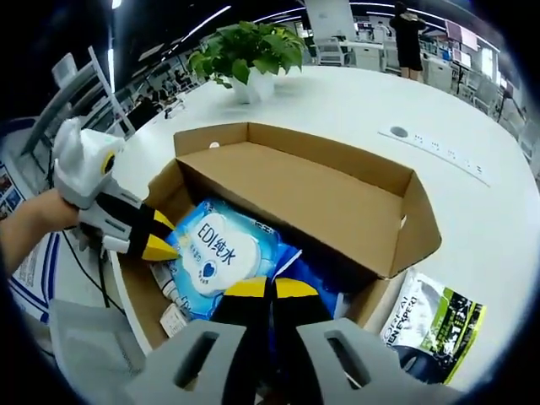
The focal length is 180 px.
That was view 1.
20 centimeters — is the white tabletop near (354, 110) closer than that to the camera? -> No
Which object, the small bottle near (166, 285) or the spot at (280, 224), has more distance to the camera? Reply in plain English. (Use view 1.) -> I think the small bottle near (166, 285).
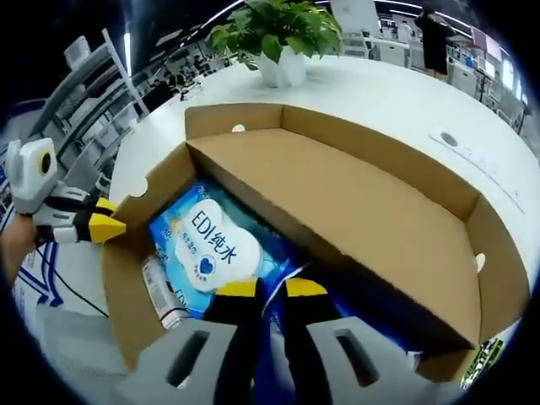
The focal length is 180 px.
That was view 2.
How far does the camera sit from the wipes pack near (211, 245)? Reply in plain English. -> It's 15.1 centimeters away.
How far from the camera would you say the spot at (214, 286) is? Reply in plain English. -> That's 12.8 centimeters.
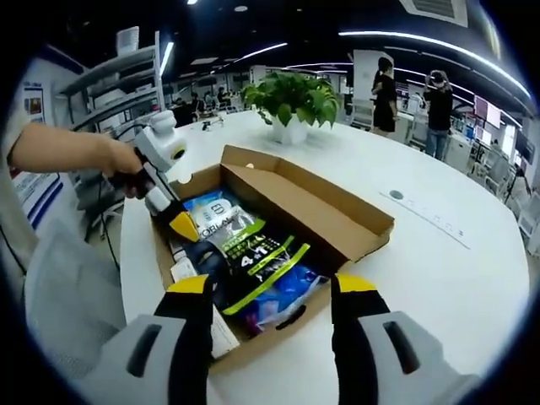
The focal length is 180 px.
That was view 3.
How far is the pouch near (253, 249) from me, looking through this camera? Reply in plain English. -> About 20.5 centimeters.
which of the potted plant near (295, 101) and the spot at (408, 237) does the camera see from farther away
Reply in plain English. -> The potted plant near (295, 101) is further.
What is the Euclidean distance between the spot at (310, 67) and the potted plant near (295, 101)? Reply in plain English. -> It's about 634.5 centimeters.
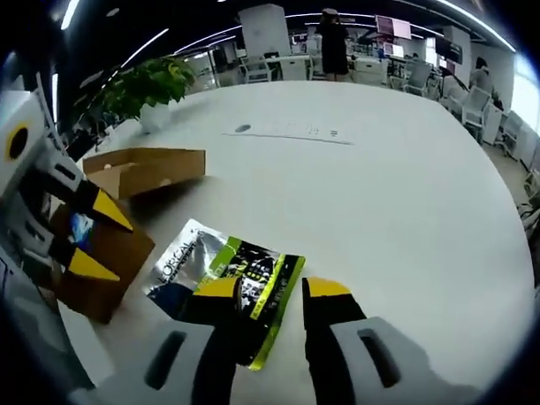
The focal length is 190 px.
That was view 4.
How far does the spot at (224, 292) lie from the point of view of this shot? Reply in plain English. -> Depth: 8.6 centimeters.
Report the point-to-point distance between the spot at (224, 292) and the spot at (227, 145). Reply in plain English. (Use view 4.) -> Straight line: 33.8 centimeters.
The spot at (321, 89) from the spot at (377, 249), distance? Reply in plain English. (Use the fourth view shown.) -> About 65.4 centimeters, straight-line.
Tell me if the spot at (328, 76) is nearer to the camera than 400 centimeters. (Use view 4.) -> Yes
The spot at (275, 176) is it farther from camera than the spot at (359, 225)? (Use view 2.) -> Yes
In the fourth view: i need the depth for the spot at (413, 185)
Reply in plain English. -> The spot at (413, 185) sits about 21.6 centimeters away.
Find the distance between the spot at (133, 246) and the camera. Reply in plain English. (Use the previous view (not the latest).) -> Roughly 27.5 centimeters.
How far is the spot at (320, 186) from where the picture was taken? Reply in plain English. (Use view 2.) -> 11.5 centimeters, roughly.
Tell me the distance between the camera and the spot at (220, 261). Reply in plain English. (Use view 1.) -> It's about 14.8 centimeters away.
